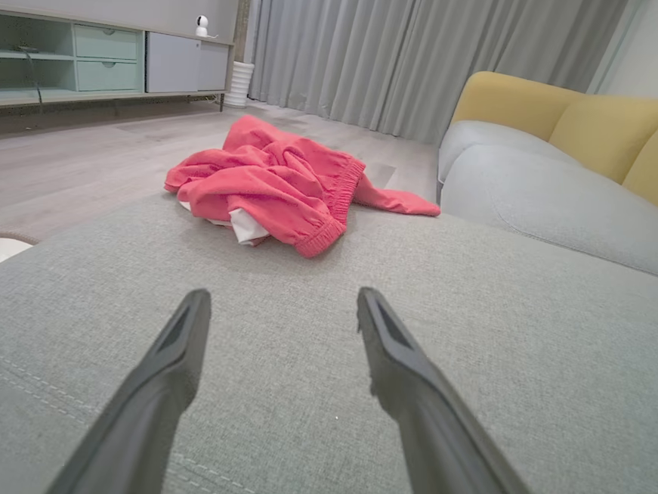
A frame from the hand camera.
Q: Distance from the spot at pixel (139, 45) to the garment near (282, 186)?
A: Around 2.18 meters.
Q: what is distance of the garment near (282, 186) to the camera
A: 0.31 meters, roughly.
Q: Does the spot at pixel (207, 476) lie beyond 0.27 meters of the camera?
A: no
